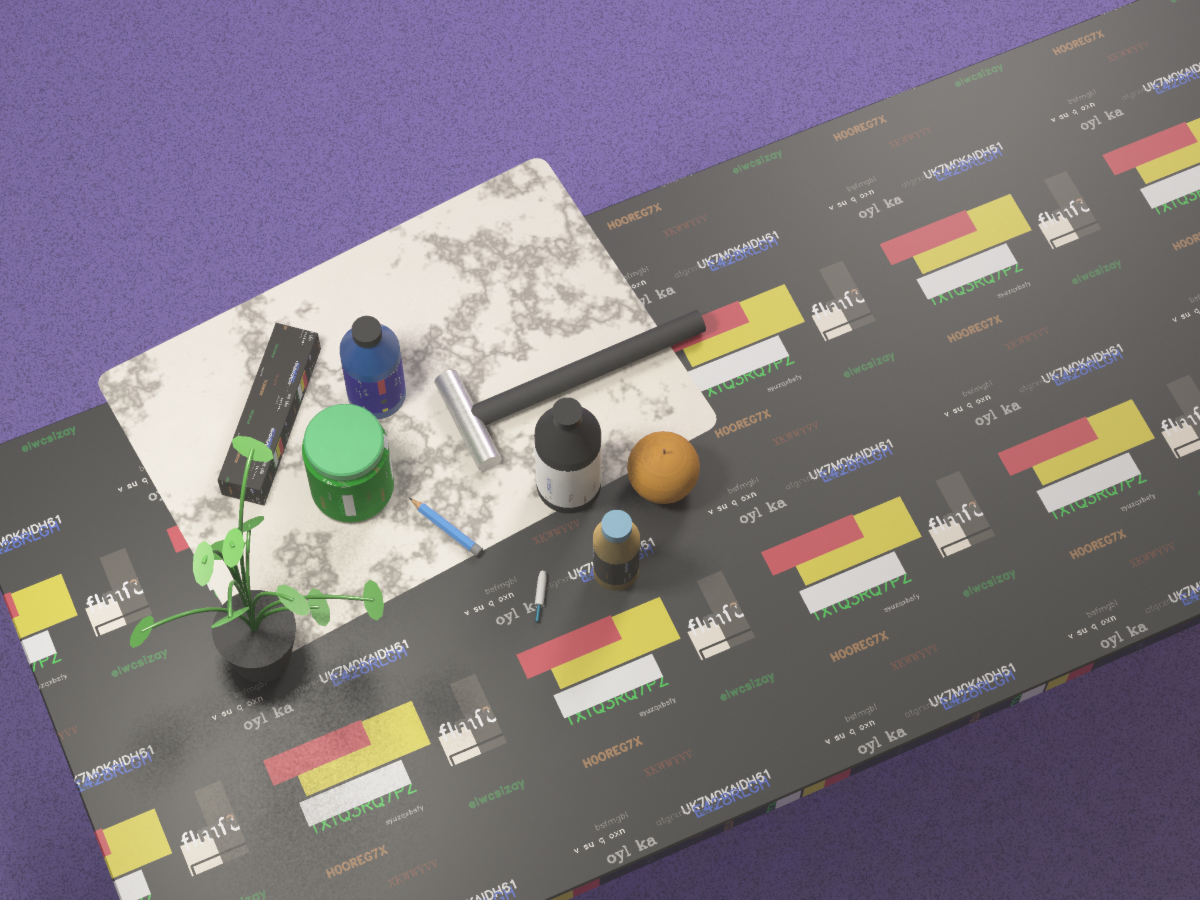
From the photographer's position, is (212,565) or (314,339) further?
(314,339)

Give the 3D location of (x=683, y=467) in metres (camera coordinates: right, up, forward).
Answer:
(0.084, -0.018, 2.784)

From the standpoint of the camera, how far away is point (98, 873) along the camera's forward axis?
10.851 ft

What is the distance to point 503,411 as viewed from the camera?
2.86 m

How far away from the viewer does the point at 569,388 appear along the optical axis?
9.436 feet

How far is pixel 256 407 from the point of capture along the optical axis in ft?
9.31

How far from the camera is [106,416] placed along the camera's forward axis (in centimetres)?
287.7

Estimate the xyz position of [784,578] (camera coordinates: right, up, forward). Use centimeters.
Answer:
(18.7, -13.0, 280.1)

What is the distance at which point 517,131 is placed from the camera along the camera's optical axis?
374.8cm

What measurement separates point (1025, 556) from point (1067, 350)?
24.3 centimetres

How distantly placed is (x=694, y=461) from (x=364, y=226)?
1027 millimetres

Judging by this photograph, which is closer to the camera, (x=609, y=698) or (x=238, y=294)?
(x=609, y=698)

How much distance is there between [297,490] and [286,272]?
86.7cm

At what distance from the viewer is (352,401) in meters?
2.86

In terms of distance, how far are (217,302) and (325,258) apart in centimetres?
15.4

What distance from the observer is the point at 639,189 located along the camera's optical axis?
3710 millimetres

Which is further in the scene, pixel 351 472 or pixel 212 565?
pixel 351 472

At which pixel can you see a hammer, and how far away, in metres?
(551, 384), 2.866 metres
